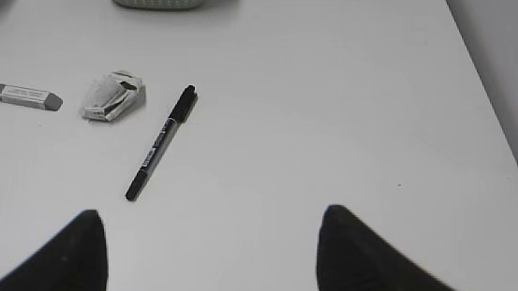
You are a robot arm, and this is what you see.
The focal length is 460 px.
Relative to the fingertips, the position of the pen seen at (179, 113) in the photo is higher.
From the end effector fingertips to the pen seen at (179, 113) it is 32.7cm.
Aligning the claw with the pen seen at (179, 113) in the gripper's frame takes 2.9cm left and 7.9cm down.
